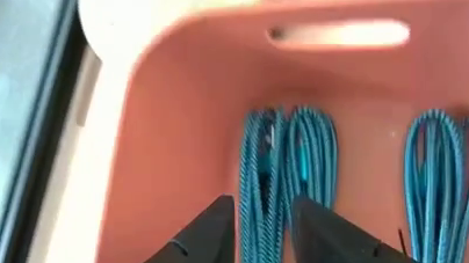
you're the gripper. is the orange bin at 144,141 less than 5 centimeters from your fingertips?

Nope.

